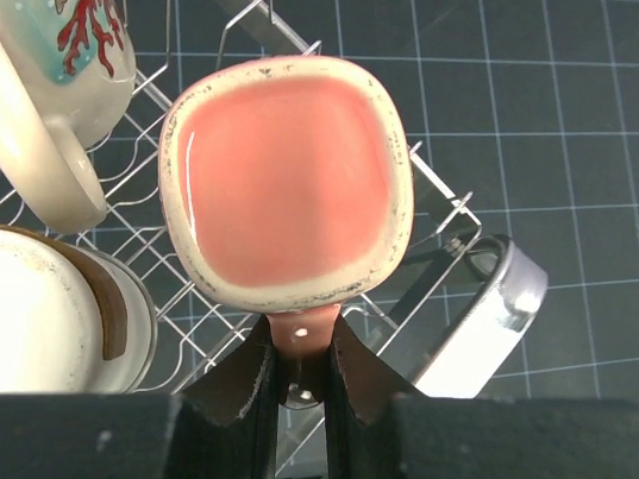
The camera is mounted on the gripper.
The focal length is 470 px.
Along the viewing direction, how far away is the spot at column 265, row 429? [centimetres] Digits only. 8.4
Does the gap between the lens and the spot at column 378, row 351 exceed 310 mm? nope
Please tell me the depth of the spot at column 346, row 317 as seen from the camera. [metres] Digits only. 0.571
